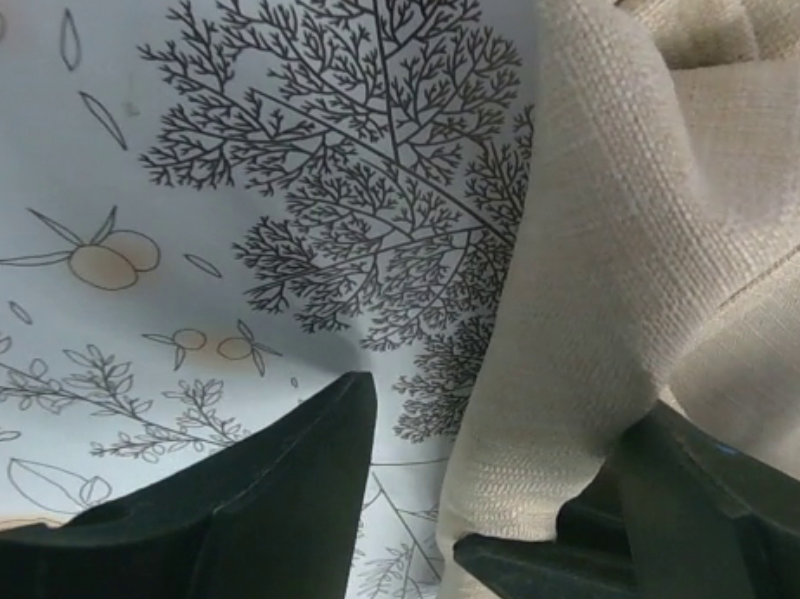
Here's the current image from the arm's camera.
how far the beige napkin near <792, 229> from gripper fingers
Estimated at 0.073 m.
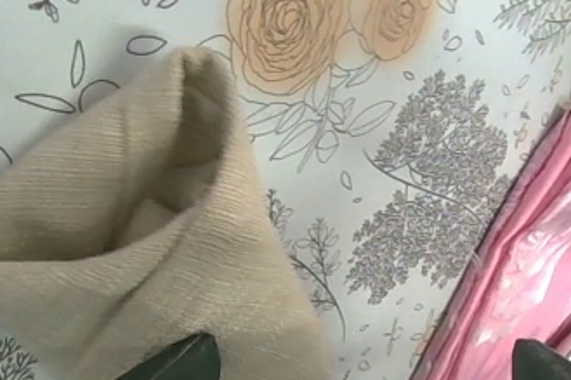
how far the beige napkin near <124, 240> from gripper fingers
Estimated at 0.056 m.
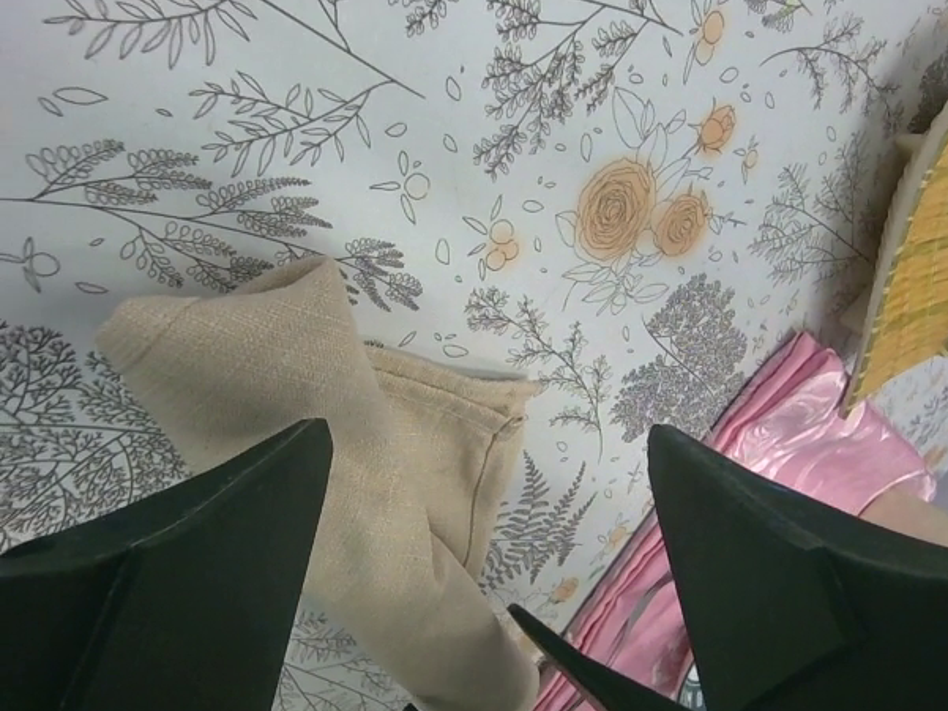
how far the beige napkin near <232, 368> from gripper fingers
Estimated at 0.062 m.
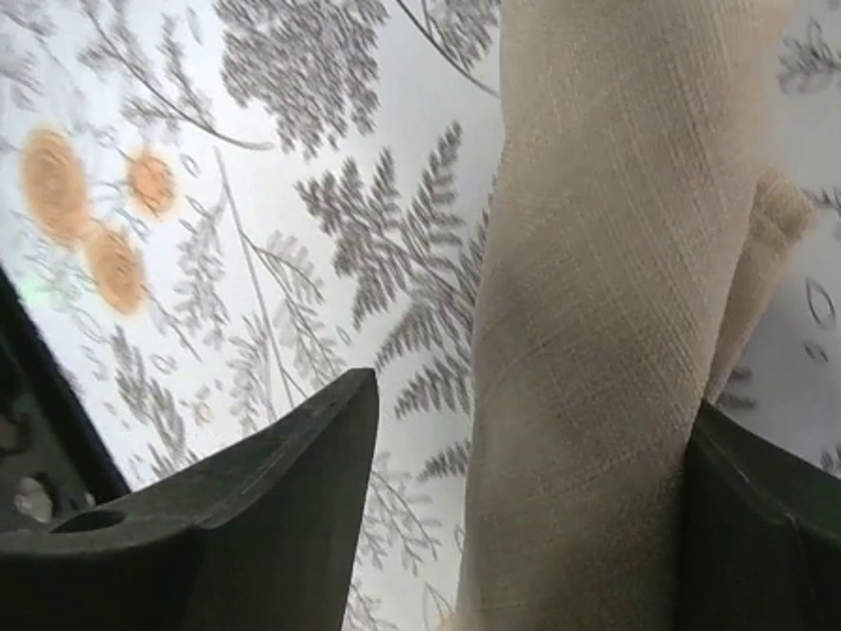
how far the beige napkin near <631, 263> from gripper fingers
Estimated at 0.052 m.
